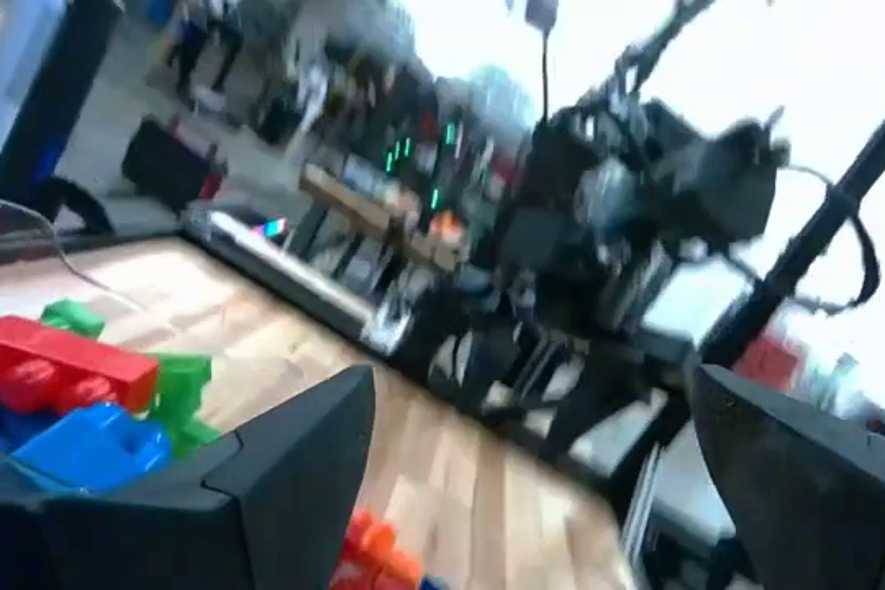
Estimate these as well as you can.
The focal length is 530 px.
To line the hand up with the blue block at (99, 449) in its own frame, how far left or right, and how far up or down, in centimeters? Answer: left 20.8 centimeters, down 10.6 centimeters
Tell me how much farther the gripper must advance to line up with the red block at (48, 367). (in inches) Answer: 7.0 inches
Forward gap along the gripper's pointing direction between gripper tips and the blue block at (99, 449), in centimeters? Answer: 12.7 centimeters
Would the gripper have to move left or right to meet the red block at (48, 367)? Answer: left
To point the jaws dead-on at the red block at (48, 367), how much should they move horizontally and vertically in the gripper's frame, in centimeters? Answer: left 26.9 centimeters, down 8.7 centimeters
